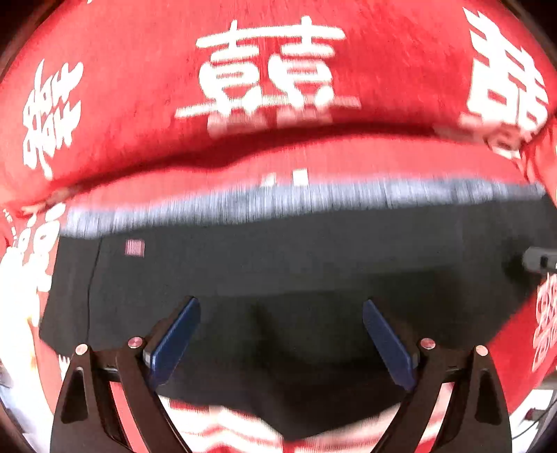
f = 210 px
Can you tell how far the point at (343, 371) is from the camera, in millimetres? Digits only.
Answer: 125
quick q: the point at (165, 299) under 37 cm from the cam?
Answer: Yes.
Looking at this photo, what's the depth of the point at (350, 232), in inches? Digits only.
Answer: 6.5
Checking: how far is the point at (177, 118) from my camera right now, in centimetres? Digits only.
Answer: 19.2
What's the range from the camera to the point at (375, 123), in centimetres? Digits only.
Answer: 23.7
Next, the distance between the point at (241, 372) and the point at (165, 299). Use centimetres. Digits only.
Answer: 8.8
